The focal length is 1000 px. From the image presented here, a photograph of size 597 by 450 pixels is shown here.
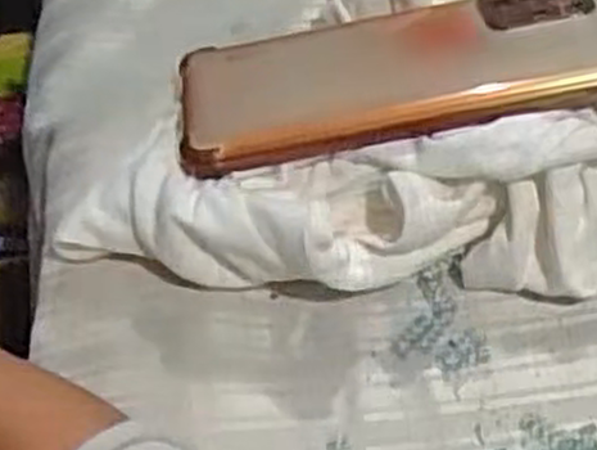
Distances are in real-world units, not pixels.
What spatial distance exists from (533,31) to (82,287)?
7.31 inches

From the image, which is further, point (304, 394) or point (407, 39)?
point (407, 39)

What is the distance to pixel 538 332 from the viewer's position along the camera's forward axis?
1.108 feet

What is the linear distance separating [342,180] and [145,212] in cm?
6.9

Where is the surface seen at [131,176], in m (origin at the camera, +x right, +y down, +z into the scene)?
(-0.058, -0.017, 0.353)

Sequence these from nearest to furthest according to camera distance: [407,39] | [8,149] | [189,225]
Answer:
1. [189,225]
2. [407,39]
3. [8,149]

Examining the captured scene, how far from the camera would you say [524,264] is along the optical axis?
1.096 ft

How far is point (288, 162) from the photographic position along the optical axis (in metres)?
0.344

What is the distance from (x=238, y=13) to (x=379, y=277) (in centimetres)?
15.8

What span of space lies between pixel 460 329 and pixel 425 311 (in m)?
0.013

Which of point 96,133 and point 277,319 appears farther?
point 96,133

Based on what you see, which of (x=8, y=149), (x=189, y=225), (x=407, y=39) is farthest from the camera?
(x=8, y=149)

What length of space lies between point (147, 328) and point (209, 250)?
0.038 metres

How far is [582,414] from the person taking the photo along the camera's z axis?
31.9 centimetres

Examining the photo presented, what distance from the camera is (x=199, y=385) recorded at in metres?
0.335

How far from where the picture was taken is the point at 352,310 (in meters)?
0.350

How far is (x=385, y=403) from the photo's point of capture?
329 mm

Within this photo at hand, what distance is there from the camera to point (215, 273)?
339 millimetres

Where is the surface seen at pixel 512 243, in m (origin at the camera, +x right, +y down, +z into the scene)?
(0.072, 0.006, 0.333)

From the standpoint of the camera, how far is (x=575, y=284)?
33.2 cm

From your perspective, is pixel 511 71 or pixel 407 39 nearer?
pixel 511 71

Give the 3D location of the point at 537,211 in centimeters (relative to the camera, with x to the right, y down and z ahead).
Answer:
(8.0, -0.5, 33.2)
